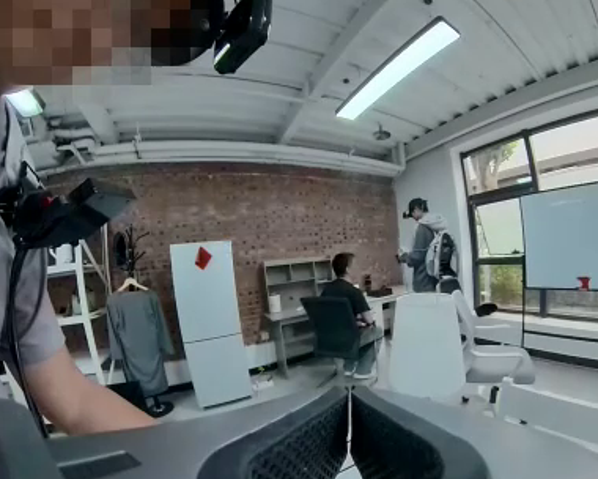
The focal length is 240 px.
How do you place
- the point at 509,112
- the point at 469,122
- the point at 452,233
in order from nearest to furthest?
the point at 509,112 → the point at 469,122 → the point at 452,233

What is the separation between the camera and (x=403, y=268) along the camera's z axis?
3273 mm

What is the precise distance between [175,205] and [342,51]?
2028 mm

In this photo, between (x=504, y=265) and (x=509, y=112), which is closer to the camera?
(x=509, y=112)

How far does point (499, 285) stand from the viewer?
2152 mm

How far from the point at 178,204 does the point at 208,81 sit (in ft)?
3.94

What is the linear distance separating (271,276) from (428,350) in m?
2.36

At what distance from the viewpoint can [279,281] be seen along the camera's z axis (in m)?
2.63

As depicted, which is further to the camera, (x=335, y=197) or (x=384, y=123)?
(x=335, y=197)

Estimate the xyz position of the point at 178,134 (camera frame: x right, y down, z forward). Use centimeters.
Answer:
(-133.4, -114.9, 250.8)

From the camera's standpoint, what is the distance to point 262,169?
9.077 feet

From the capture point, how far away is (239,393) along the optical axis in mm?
1887

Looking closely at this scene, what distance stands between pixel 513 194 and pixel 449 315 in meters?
2.69

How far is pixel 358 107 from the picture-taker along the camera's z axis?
1.75 meters

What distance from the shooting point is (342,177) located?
3.12 metres

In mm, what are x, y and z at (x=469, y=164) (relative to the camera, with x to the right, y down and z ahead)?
(2069, -1007, 2469)

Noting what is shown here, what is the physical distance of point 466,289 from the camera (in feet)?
7.72

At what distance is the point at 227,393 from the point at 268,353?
0.74 metres

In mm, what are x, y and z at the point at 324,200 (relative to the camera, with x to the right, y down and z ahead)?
(318, -489, 3001)

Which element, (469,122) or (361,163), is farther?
(361,163)

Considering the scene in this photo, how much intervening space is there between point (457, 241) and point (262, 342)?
8.459ft

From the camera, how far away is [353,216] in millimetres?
3114

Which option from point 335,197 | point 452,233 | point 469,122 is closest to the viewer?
point 469,122
